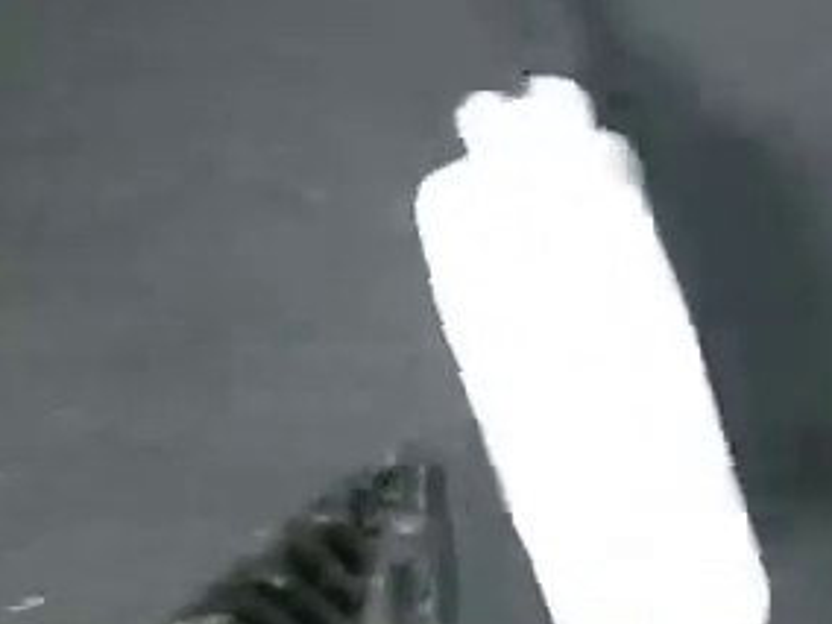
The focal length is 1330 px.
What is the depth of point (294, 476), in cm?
16.4
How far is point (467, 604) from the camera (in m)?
0.173
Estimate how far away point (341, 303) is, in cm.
15.0
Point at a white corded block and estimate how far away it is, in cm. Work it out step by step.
Location: (569, 338)
Edges: (475, 414), (694, 339)
Size in the image = √((694 - 475)² + (414 - 339)²) = 231 px
Physical size ≈ 2.2 cm
Distance = focal length × physical size / size in the image = 1330 × 2.2 / 231 = 12.7 cm
